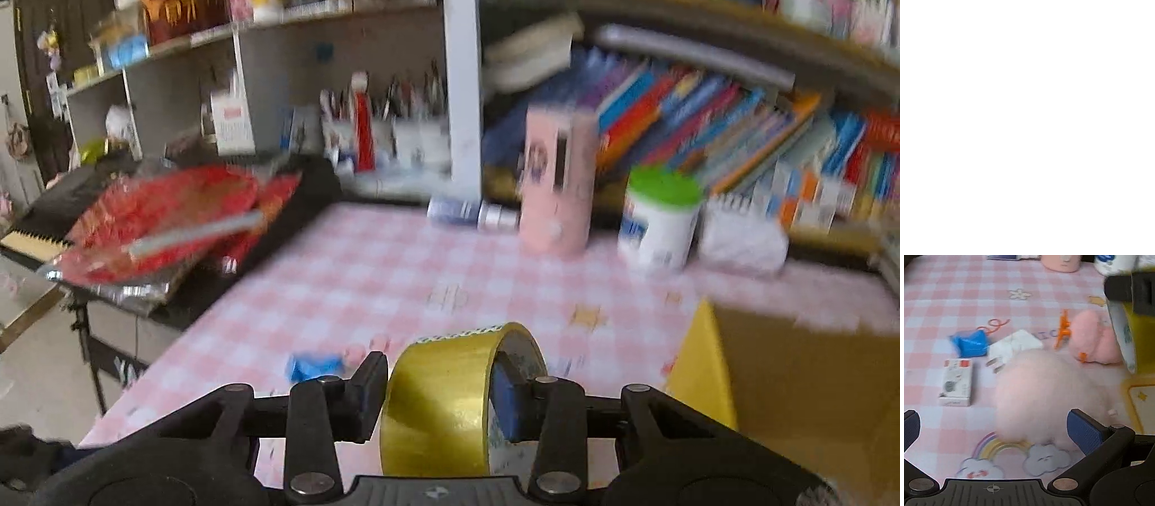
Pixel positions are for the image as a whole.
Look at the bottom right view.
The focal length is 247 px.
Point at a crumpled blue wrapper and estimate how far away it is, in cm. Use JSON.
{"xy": [970, 341], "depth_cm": 28.9}
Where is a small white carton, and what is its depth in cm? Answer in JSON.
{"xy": [957, 382], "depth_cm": 25.5}
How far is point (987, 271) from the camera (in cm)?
47.6
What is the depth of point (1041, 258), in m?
0.506
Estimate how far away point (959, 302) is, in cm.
39.5
